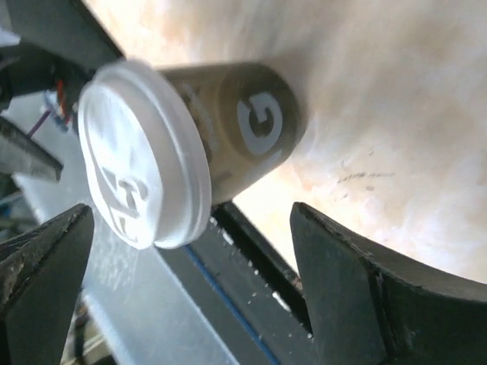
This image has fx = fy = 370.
Operator: The white lid — left of the gripper or not? True or false?
Robot: True
Operator: What is the projected distance from the fingertips to the cup at (189,129) along the approach direction (centimetres)? Round it. Number only.
Robot: 2
Operator: How far forward until the jaws are level with the white lid (centimetres)? Round it. Number only.
Robot: 1
